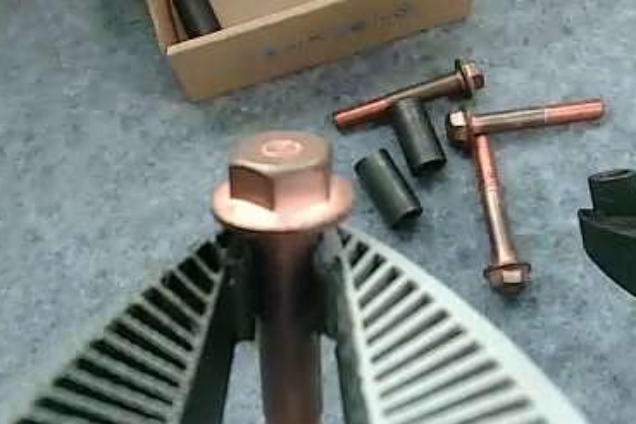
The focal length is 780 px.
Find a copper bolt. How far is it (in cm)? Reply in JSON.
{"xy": [466, 80], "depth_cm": 37.4}
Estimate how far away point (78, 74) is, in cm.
41.5
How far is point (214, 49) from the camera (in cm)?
36.0
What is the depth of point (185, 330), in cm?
10.5
